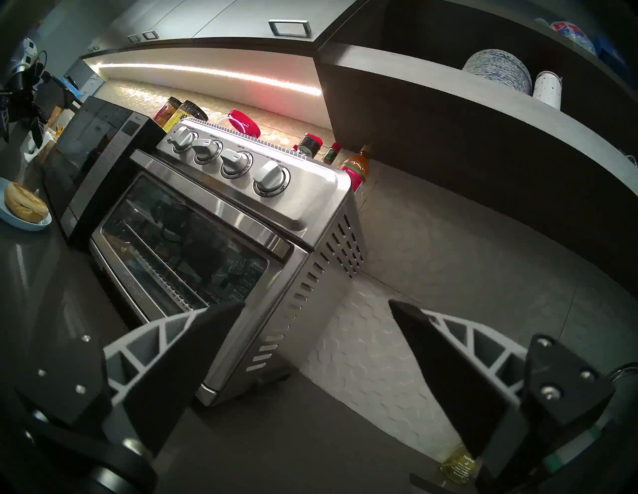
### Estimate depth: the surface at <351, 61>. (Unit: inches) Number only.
18

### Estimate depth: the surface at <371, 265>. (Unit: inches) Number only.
25

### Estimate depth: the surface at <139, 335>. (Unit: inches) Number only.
3

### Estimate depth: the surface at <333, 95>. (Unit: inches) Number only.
22

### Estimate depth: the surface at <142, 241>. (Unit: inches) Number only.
14

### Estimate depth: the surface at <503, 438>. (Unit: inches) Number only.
2

